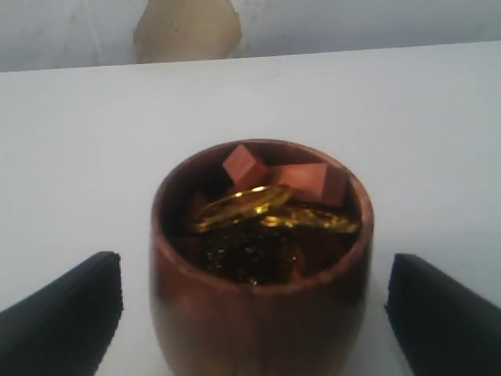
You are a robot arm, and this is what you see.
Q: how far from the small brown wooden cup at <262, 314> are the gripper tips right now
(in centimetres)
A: 2.5 cm
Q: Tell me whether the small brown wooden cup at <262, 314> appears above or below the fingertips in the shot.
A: below
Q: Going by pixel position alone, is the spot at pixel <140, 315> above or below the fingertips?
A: below
